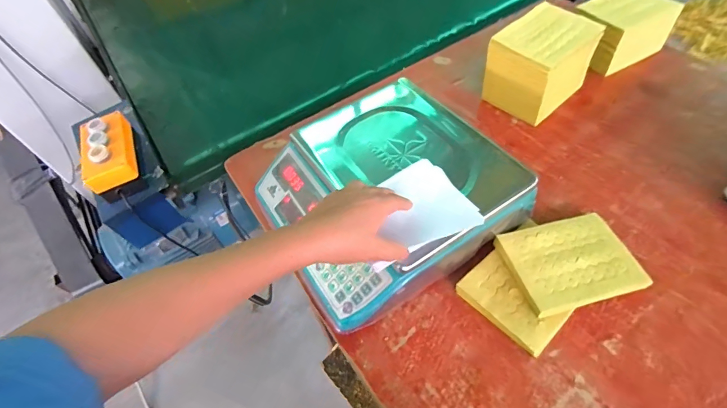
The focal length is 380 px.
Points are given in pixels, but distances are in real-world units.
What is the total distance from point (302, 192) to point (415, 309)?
235mm

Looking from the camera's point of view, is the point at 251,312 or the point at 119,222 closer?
the point at 119,222

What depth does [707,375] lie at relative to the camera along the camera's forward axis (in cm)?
43.8

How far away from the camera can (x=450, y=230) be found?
460 millimetres

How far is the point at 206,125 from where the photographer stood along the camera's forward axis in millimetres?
792

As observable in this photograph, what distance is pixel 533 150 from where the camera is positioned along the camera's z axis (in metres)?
0.671

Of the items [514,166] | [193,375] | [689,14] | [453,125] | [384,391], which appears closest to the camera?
[384,391]

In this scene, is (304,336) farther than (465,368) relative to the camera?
Yes

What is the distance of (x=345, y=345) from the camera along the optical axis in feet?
1.620

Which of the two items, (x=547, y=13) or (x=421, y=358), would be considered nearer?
(x=421, y=358)

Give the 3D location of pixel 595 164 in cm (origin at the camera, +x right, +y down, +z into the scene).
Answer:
(38.7, -6.6, 64.1)

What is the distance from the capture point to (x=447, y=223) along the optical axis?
0.465 m

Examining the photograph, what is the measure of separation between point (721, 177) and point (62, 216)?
1.730 metres

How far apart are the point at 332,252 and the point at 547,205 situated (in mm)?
385

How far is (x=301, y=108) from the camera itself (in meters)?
0.829

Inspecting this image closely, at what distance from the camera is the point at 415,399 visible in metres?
0.451

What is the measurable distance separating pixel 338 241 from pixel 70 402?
22.7 centimetres

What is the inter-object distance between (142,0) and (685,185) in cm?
158.6

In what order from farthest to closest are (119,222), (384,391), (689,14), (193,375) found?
1. (689,14)
2. (193,375)
3. (119,222)
4. (384,391)

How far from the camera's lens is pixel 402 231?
449 millimetres

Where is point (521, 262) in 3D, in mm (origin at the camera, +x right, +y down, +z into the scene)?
(211, 79, 515)

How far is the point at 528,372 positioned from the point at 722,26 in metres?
2.571

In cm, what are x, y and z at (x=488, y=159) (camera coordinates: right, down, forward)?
(17.3, -6.1, 53.2)
